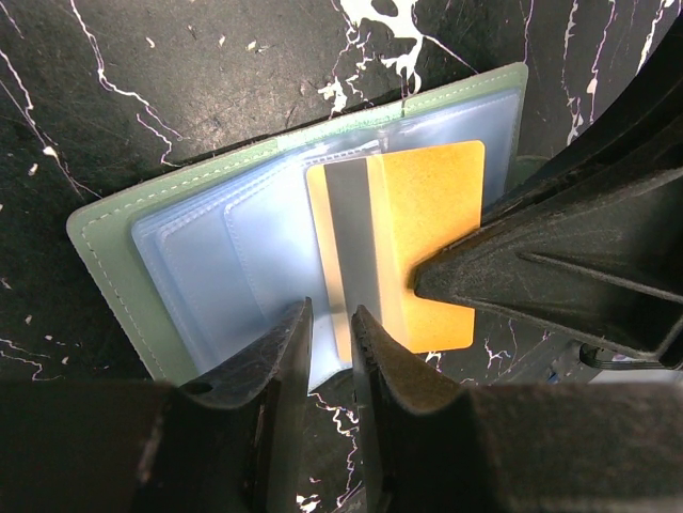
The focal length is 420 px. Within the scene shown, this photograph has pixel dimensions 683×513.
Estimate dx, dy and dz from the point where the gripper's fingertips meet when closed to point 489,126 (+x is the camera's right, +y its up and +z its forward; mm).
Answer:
(59, 67, 3)

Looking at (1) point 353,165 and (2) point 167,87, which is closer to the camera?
(2) point 167,87

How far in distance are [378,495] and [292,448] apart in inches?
1.43

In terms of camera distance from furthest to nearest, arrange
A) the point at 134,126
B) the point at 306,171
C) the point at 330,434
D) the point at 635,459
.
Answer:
the point at 330,434, the point at 306,171, the point at 134,126, the point at 635,459

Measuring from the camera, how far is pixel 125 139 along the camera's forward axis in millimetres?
101

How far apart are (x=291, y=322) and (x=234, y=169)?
46 mm

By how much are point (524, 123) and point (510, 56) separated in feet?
0.10

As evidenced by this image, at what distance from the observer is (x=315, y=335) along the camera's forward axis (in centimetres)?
15.4

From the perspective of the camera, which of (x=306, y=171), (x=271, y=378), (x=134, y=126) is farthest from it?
(x=306, y=171)

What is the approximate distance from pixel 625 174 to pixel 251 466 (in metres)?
0.12

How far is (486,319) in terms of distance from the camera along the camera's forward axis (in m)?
0.24

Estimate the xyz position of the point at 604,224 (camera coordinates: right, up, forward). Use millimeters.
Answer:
(81, 10, 124)

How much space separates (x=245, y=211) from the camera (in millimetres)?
118

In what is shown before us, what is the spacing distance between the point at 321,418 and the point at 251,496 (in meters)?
0.14

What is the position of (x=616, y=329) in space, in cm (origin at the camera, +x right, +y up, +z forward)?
(9.4, -2.3, 13.8)

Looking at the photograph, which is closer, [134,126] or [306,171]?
[134,126]

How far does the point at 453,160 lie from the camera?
0.409 ft

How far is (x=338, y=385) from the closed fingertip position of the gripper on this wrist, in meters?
0.06

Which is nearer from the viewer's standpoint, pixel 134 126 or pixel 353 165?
pixel 134 126

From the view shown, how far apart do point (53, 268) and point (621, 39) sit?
9.43 inches

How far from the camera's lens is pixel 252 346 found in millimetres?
100

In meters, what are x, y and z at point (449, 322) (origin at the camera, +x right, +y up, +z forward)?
(0.043, -0.023, 0.157)

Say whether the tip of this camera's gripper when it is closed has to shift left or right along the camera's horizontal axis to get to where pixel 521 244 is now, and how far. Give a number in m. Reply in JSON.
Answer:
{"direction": "right", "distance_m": 0.060}

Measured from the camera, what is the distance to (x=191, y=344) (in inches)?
5.04

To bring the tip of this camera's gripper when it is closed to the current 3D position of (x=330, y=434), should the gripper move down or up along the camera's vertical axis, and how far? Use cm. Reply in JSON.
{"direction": "down", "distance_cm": 6.7}

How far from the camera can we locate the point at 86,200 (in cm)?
10.2

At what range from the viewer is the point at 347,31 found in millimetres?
118
